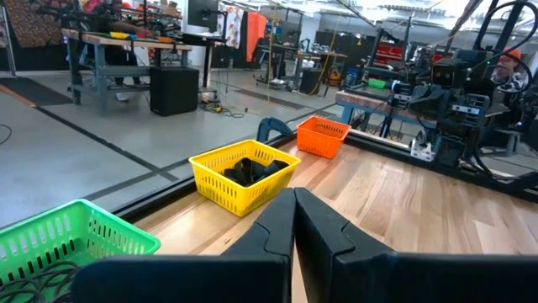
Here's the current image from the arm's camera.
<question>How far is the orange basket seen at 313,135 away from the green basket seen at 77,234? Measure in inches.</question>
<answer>18.8 inches</answer>
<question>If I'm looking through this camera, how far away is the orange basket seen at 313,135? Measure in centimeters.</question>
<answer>63.0 centimeters</answer>
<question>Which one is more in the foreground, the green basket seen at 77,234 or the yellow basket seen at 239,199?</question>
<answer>the green basket</answer>
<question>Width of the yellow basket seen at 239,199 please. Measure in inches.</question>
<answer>6.5 inches</answer>
